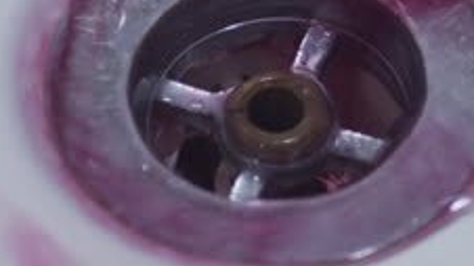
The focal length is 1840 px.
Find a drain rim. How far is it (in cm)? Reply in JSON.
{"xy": [309, 218], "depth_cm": 26.8}
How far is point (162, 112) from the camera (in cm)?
30.6
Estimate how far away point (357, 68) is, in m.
0.312
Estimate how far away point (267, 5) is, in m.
0.304
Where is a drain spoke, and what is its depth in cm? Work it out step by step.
Pixel: (191, 99)
Edges: (160, 91), (221, 105)
Span in pixels = sqrt((221 - 160)^2 + (105 - 91)^2) = 63 px
True span: about 1.0 cm
Depth = focal length * true span / span in pixels = 1840 * 1.0 / 63 = 29.2 cm
